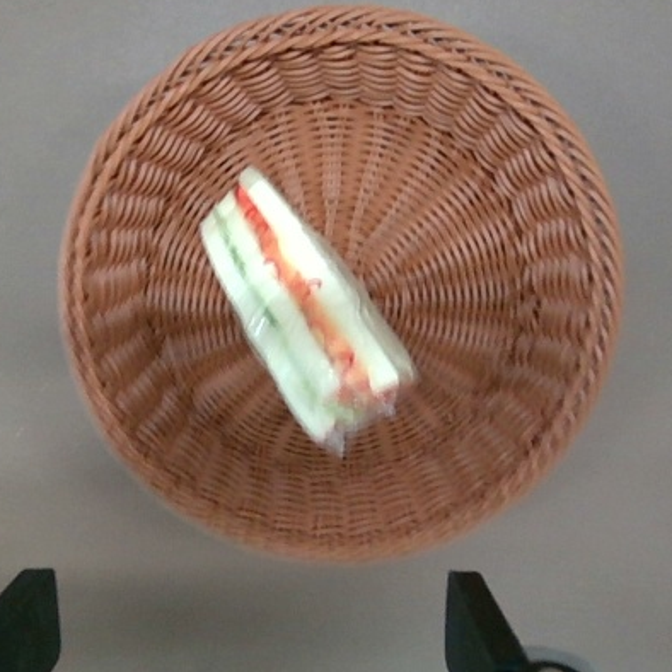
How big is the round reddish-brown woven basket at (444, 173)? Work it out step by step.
Actual span ≈ 28.7 cm
Opposite edges: (62, 283), (619, 283)
Span in pixels = 619 - 62 = 557 px
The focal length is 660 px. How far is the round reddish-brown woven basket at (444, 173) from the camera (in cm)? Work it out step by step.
Depth = focal length · actual span / span in pixels = 660 · 28.7 / 557 = 34.0 cm
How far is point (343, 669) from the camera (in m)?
0.474
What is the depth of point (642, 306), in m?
0.397
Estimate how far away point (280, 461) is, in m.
0.420
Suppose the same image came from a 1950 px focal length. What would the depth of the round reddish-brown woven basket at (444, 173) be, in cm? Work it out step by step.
Depth = focal length · actual span / span in pixels = 1950 · 28.7 / 557 = 100.5 cm
